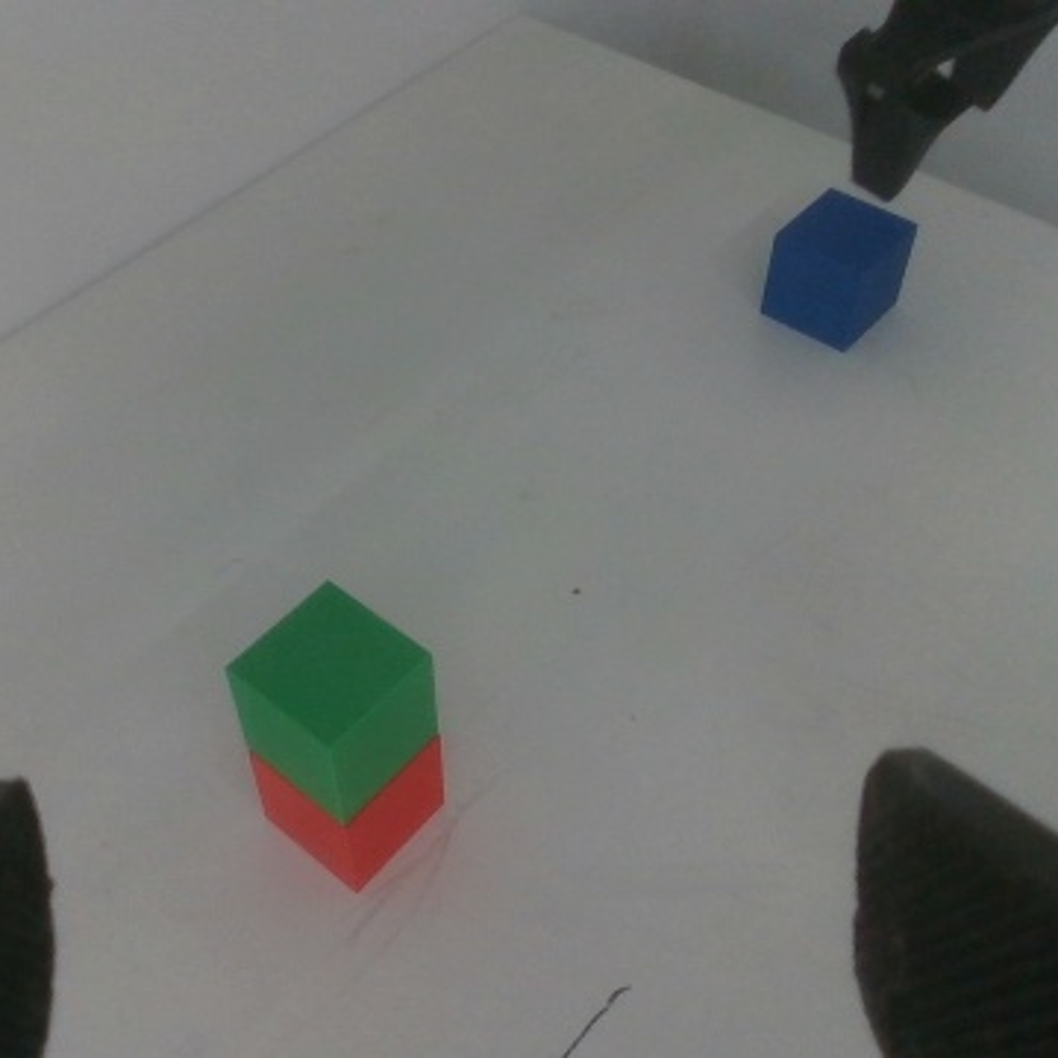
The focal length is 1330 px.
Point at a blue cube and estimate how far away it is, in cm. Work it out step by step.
Position in the image: (841, 248)
Endpoints: (773, 242), (897, 295)
Size in the image = √((897 − 773)² + (295 − 242)²) = 135 px
Real size ≈ 7.2 cm
Depth = focal length × real size ÷ size in the image = 1330 × 7.2 ÷ 135 = 70.9 cm
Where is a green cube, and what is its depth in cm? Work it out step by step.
Position in the image: (333, 680)
Endpoints: (271, 633), (404, 766)
Size in the image = √((404 − 271)² + (766 − 633)²) = 188 px
Real size ≈ 6.9 cm
Depth = focal length × real size ÷ size in the image = 1330 × 6.9 ÷ 188 = 48.8 cm
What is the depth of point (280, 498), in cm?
67.7
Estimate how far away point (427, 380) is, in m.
0.722
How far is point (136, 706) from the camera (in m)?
0.598
